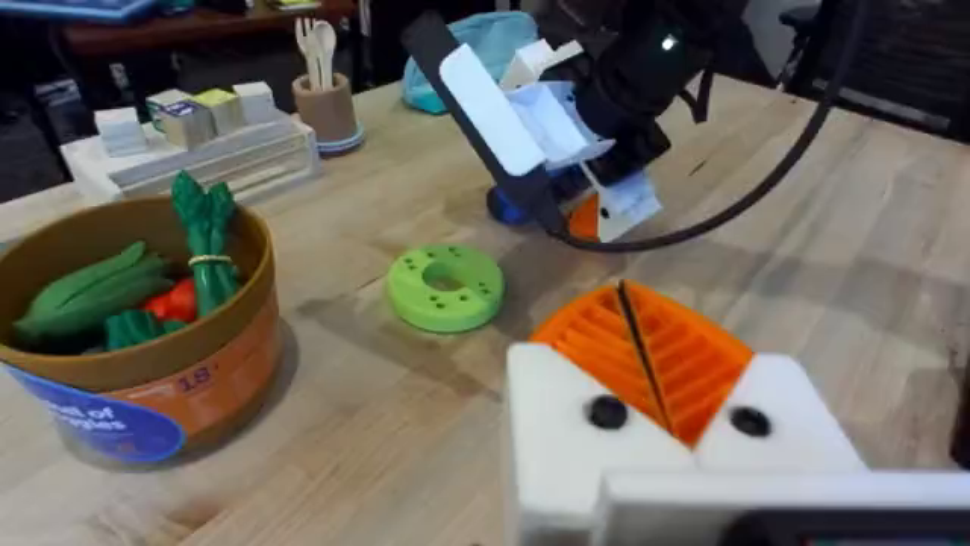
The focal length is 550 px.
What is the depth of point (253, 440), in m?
0.32
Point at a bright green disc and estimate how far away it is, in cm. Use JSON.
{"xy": [446, 282], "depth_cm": 43.4}
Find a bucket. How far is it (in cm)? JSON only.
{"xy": [153, 401], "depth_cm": 26.6}
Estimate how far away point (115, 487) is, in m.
0.29
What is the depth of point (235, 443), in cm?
32.0
